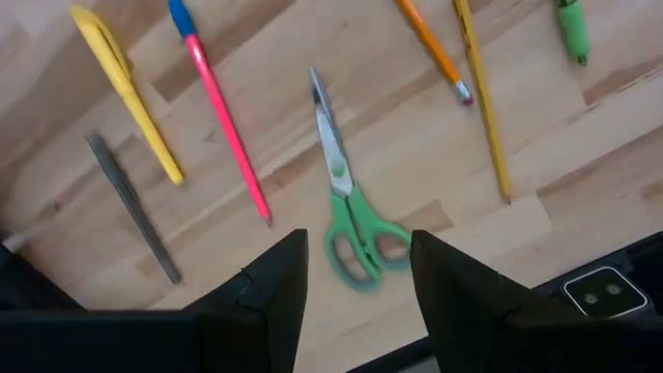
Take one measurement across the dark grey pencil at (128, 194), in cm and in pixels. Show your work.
Physical span ≈ 14.6 cm
Opposite edges: (90, 132), (180, 280)
Span in the image = √((180 - 90)² + (280 - 132)²) = 173 px
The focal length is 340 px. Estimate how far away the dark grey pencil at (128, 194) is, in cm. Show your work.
Depth = focal length × physical span / span in the image = 340 × 14.6 / 173 = 28.7 cm
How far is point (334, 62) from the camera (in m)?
0.24
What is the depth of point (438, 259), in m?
0.08
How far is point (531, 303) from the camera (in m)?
0.06
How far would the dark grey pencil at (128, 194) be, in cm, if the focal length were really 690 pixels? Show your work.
Depth = focal length × physical span / span in the image = 690 × 14.6 / 173 = 58.2 cm
